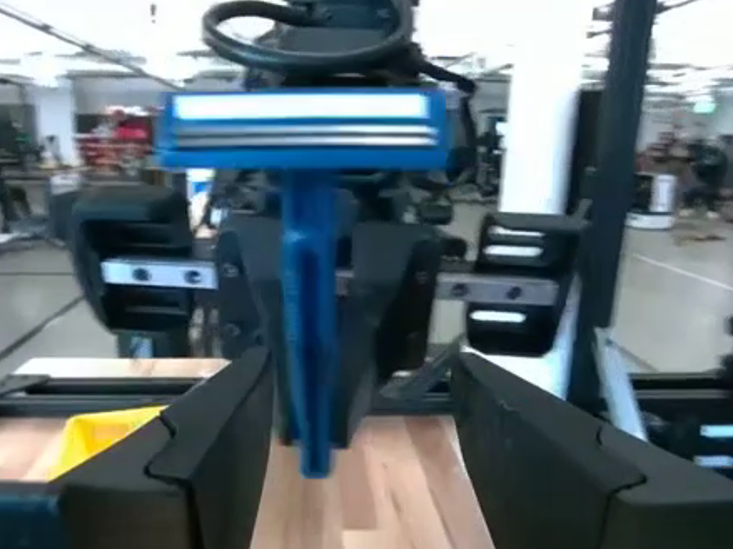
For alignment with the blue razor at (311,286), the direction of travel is left.
